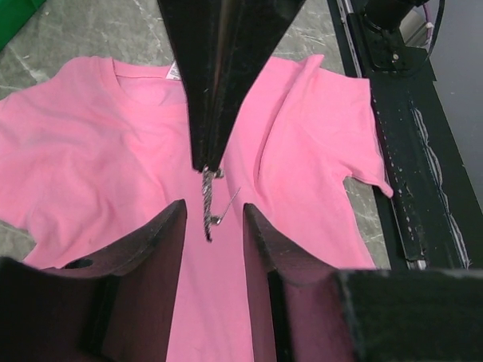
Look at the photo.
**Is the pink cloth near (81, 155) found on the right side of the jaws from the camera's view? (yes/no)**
no

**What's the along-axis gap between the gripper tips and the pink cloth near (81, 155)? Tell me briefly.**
6.4 inches.

